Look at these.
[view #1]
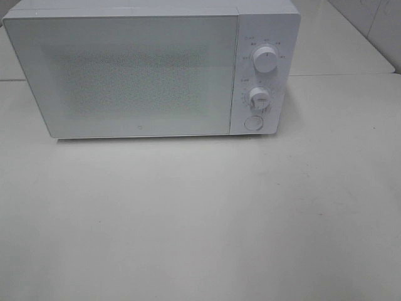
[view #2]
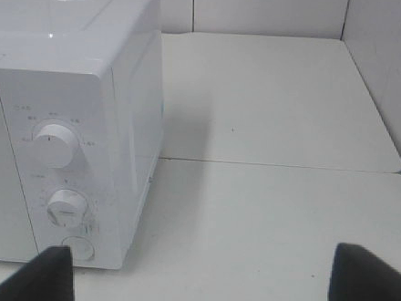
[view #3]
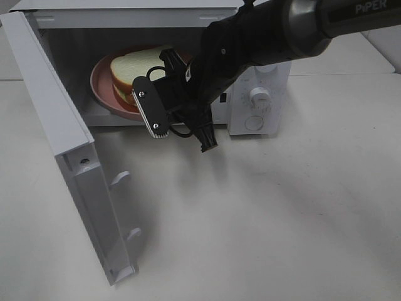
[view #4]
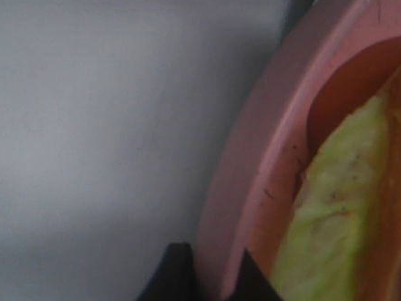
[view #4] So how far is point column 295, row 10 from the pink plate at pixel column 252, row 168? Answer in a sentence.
That's roughly 179 mm.

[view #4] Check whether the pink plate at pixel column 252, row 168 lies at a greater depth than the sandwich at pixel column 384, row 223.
no

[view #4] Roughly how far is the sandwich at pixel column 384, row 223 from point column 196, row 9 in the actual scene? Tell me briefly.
Roughly 137 mm.

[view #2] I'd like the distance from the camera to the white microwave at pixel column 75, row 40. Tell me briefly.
Looks like 440 mm.

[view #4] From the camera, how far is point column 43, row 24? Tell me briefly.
About 176 mm.

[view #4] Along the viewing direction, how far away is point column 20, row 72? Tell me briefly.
175 mm, roughly.

